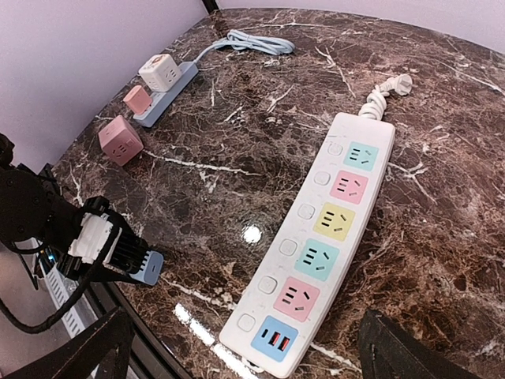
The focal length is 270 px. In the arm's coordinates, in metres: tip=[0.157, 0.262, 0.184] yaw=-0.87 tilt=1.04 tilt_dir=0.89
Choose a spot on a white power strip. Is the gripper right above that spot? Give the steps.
White power strip: at (271, 329)
Where the gripper would land: (299, 335)
Offset right in the picture ≈ -0.025 m
Offset up in the picture ≈ 0.007 m
Picture right, in the arm's axes = (cos(yaw), sin(yaw)) = (cos(-0.87), sin(-0.87)) = (0.645, -0.764)
Picture up, in the arm's axes = (-sin(yaw), cos(yaw)) = (0.764, 0.645)
Move = offset right × picture right + offset up × picture up = -0.025 × (0.645, -0.764) + 0.007 × (0.764, 0.645) = (-0.011, 0.024) m
New position = tip + move = (0.157, 0.262) + (-0.011, 0.024) = (0.146, 0.286) m
Distance to move = √((-0.011)² + 0.024²) = 0.026 m
Lined up (within 0.02 m)? 0.026 ≥ 0.02, so no
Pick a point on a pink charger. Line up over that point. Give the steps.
Pink charger: at (121, 144)
Where the gripper would land: (299, 335)
Offset right in the picture ≈ -0.274 m
Offset up in the picture ≈ 0.297 m
Picture right, in the arm's axes = (cos(yaw), sin(yaw)) = (cos(-0.87), sin(-0.87)) = (0.645, -0.764)
Picture up, in the arm's axes = (-sin(yaw), cos(yaw)) = (0.764, 0.645)
Move = offset right × picture right + offset up × picture up = -0.274 × (0.645, -0.764) + 0.297 × (0.764, 0.645) = (0.050, 0.401) m
New position = tip + move = (0.157, 0.262) + (0.050, 0.401) = (0.207, 0.663) m
Distance to move = √(0.050² + 0.401²) = 0.404 m
Lined up already (within 0.02 m)? 0.404 ≥ 0.02, so no
